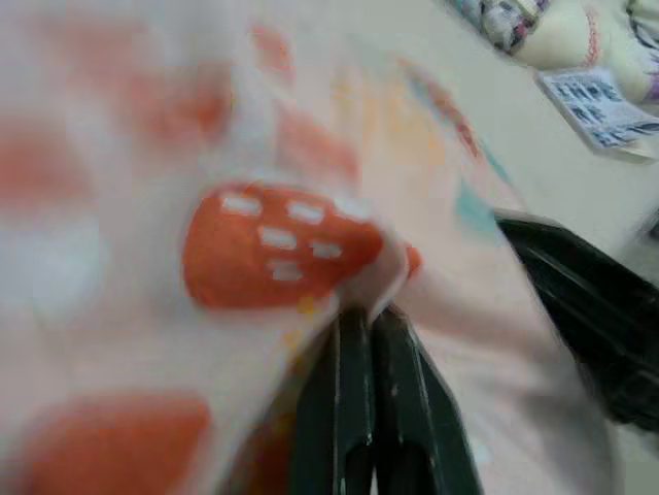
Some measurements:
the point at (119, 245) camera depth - 3.5 in
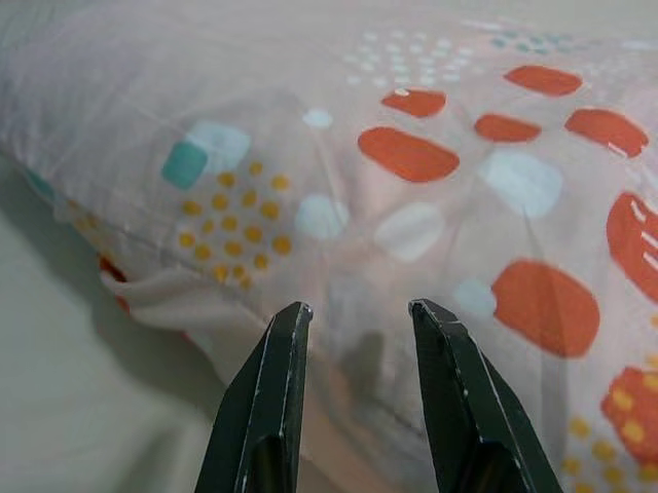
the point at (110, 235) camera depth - 7.8 in
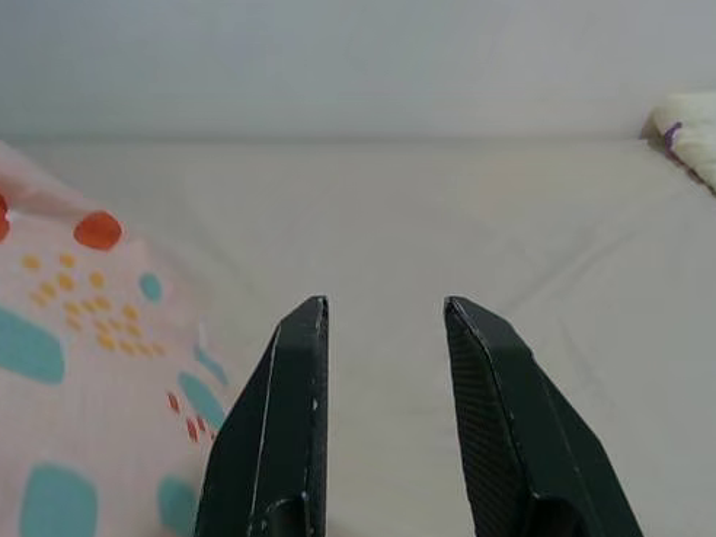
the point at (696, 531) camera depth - 18.0 in
